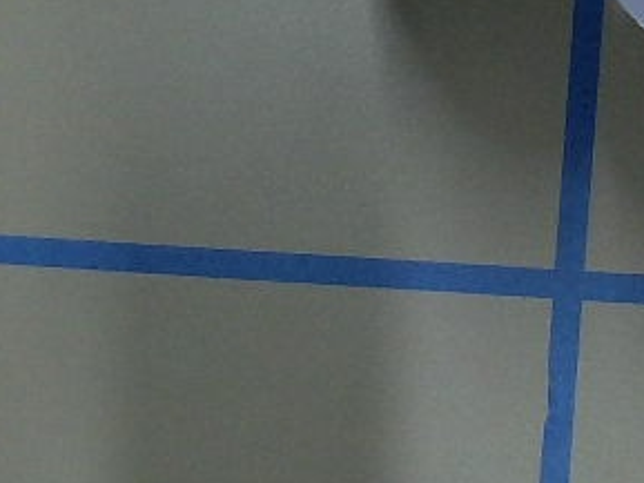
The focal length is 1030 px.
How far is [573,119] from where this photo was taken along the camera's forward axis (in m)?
0.340

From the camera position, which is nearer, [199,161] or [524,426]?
[524,426]

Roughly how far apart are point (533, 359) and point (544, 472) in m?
0.039

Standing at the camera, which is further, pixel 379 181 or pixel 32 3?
pixel 32 3

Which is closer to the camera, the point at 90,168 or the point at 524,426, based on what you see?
the point at 524,426

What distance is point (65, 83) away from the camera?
1.218 feet

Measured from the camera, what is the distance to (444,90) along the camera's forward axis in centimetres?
34.8

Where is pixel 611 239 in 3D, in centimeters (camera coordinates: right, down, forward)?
(9.6, -0.1, 33.6)

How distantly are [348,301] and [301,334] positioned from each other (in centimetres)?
2.0

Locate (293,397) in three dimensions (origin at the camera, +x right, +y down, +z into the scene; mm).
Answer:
(-10, 53, 354)

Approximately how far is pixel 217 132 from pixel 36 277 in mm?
80

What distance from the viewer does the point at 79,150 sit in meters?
0.370

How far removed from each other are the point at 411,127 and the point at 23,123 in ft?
0.438

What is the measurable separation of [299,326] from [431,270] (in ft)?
0.160

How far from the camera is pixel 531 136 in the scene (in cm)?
34.2

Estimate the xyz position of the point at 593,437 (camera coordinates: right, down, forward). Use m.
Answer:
(0.091, 0.066, 0.335)

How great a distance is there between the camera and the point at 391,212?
35.0 centimetres

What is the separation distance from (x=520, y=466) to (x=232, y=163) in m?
0.142

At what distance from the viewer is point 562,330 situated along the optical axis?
0.338m

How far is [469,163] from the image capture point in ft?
1.133

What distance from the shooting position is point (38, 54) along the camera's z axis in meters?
0.373
